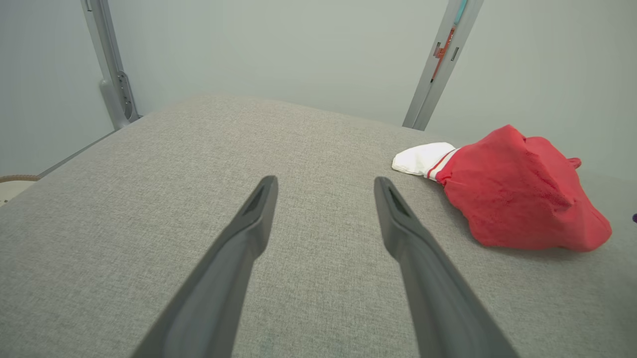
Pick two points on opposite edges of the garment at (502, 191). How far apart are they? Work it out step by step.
Actual span ≈ 11.8 cm
Endpoints: (500, 246), (505, 126)
Span in pixels = sqrt((505 - 500)^2 + (246 - 126)^2) = 120 px
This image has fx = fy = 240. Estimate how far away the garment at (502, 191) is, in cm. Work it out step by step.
Depth = focal length * actual span / span in pixels = 240 * 11.8 / 120 = 23.6 cm
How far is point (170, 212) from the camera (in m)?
0.223
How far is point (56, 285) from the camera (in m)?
0.164
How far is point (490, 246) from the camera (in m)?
0.242
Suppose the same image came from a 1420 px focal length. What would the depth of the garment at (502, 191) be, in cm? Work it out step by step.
Depth = focal length * actual span / span in pixels = 1420 * 11.8 / 120 = 139.6 cm
